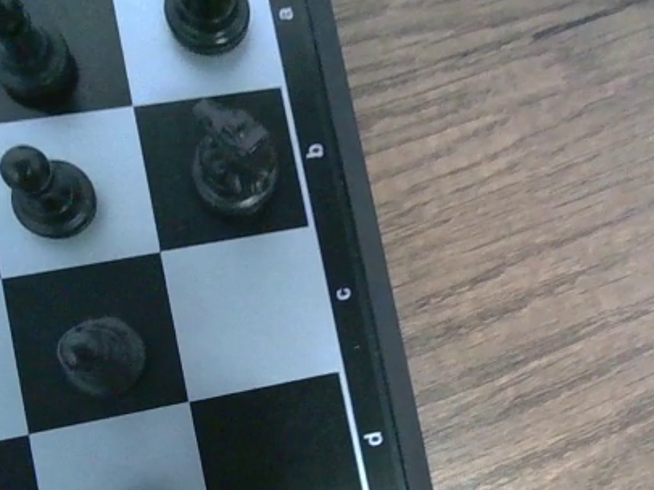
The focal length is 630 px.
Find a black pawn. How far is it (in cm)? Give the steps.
Position in the image: (205, 4)
Endpoints: (165, 1), (247, 1)
Size in pixels = 247 - 165 = 82 px
Real size: about 1.7 cm
Depth = focal length * real size / size in pixels = 630 * 1.7 / 82 = 13.1 cm
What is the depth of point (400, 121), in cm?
15.9
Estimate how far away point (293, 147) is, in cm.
13.8
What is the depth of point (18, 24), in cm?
11.3
